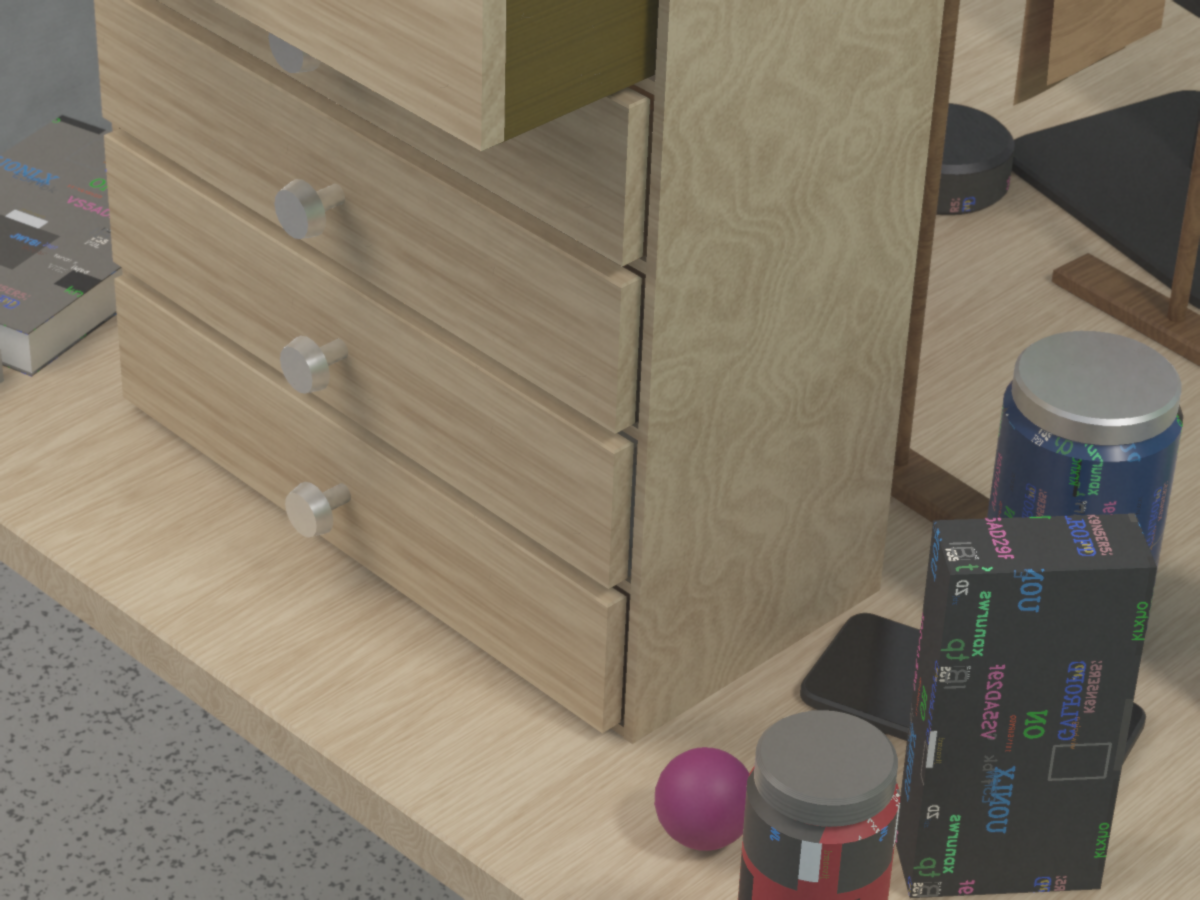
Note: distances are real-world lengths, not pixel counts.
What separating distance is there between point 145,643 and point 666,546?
0.286 metres

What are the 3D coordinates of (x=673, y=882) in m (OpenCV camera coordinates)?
(0.033, 0.192, 1.344)

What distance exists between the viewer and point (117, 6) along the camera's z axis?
4.833 ft

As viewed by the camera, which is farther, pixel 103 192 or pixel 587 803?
pixel 103 192

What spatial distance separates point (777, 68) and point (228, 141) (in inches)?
12.28

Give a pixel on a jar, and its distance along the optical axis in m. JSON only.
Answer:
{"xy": [820, 811], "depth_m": 1.179}

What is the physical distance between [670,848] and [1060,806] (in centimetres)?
17.6

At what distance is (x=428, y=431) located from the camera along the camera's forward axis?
4.659 feet

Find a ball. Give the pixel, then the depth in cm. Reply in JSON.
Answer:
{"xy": [702, 798], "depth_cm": 133.3}

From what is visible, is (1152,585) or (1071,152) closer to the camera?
(1152,585)

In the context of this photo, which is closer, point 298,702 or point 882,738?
point 882,738

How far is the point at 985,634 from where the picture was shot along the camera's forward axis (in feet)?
4.117

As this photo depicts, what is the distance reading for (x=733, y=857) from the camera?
4.458 ft

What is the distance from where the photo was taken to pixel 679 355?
51.43 inches

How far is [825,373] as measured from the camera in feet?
4.578

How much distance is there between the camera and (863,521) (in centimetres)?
147.9

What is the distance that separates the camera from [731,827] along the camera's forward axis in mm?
1339

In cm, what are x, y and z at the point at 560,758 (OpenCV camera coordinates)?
(-1.8, 14.4, 140.9)

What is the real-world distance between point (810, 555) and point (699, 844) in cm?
17.9
